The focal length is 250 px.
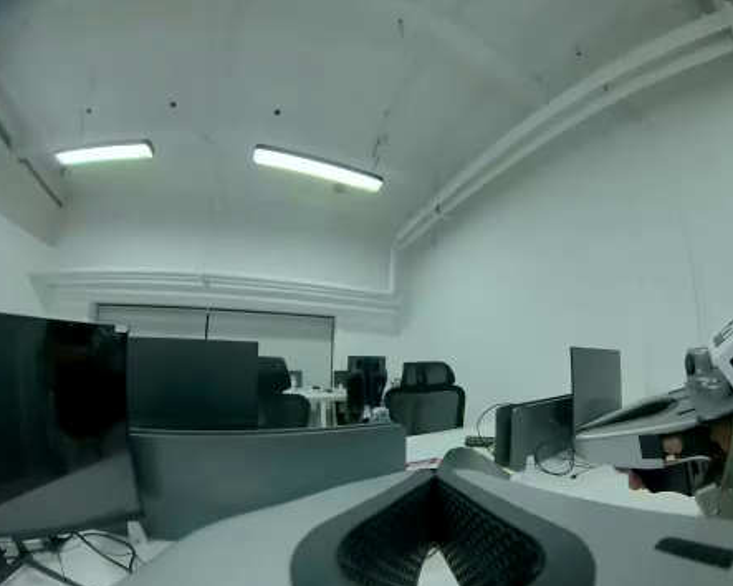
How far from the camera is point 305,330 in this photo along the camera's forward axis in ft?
12.318

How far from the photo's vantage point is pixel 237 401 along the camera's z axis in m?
0.668

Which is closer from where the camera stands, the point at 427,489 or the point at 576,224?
the point at 427,489

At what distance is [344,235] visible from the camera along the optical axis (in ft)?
12.236

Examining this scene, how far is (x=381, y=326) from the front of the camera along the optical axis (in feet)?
12.937

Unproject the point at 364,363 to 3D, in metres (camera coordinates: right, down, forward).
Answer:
(-0.036, 0.809, 2.835)

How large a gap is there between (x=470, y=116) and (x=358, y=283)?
8.043 ft

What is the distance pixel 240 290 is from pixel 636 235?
4057 millimetres

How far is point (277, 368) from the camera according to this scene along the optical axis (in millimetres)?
1194

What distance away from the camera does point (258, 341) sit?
353.8 cm

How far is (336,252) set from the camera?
11.954ft

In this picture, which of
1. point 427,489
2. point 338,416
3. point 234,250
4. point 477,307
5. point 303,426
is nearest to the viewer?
point 427,489

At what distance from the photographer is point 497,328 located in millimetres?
2059

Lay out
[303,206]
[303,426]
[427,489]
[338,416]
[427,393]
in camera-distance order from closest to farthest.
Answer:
[427,489]
[303,426]
[427,393]
[338,416]
[303,206]

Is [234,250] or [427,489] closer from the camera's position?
[427,489]

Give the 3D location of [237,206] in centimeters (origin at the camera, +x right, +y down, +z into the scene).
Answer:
(-179.7, -122.3, 343.8)

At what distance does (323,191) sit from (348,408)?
2826mm

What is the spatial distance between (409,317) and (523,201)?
2.254 metres

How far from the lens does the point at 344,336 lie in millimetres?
3781

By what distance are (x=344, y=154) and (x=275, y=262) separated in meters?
1.582

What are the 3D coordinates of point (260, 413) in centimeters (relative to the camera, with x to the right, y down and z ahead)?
(-53.2, 55.0, 111.0)

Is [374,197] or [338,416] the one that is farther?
[374,197]

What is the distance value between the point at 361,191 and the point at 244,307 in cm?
225.4
